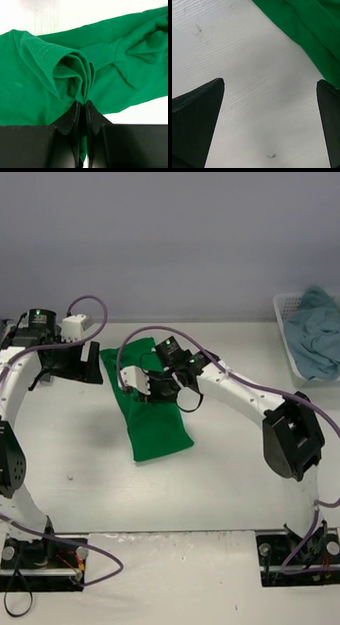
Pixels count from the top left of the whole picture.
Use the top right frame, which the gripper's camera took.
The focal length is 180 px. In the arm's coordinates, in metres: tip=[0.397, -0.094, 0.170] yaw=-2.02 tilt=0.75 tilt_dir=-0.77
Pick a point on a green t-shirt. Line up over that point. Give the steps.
Green t-shirt: pixel (322, 6)
Spot straight below the gripper: (247, 57)
Error right in the picture ≈ 0.119 m
Error up in the picture ≈ 0.083 m
Picture right, in the arm's axes = (cos(yaw), sin(yaw)) = (cos(-2.02), sin(-2.02)) = (-0.434, -0.901)
Picture up, in the arm's axes = (-sin(yaw), cos(yaw)) = (0.901, -0.434)
Move = error right * picture right + error up * picture up = 0.119 * (-0.434, -0.901) + 0.083 * (0.901, -0.434) = (0.023, -0.143) m
New position = tip + move = (0.397, -0.094) + (0.023, -0.143) = (0.420, -0.237) m
Distance to move = sqrt(0.023^2 + (-0.143)^2) = 0.145 m
Lined up before the move (within 0.02 m)? 0.145 >= 0.02, so no
